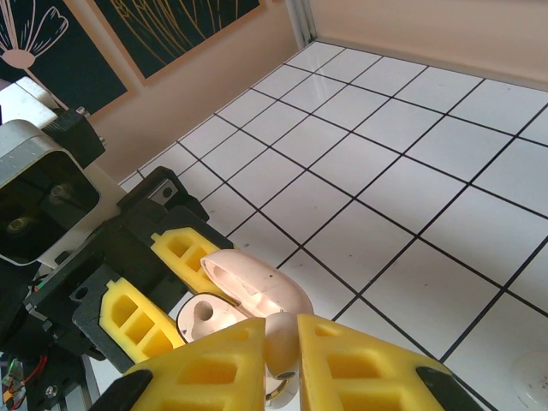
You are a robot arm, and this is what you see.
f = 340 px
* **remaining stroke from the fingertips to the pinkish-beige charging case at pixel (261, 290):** 2.2 cm
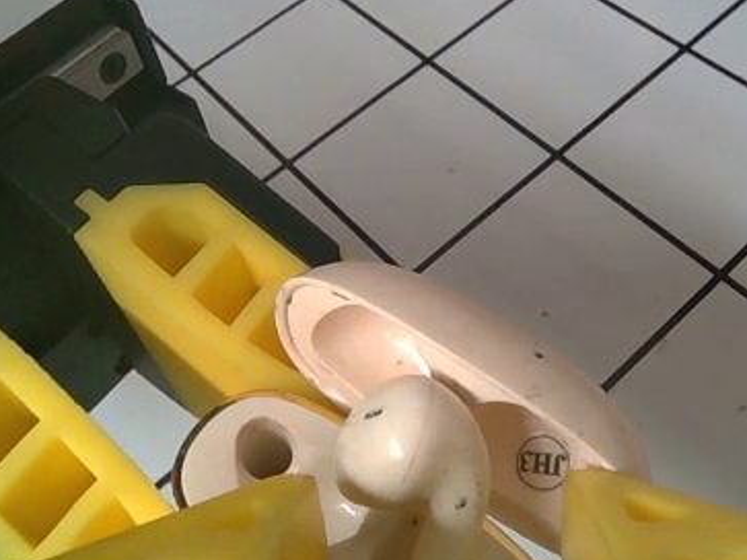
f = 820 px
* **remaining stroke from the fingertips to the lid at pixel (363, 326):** 2.0 cm
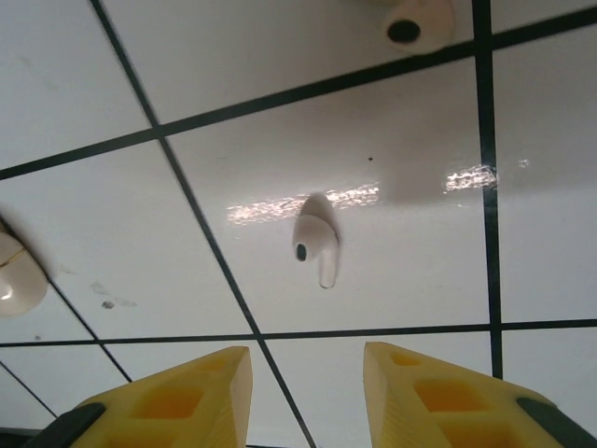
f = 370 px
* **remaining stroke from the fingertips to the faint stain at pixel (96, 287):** 7.8 cm
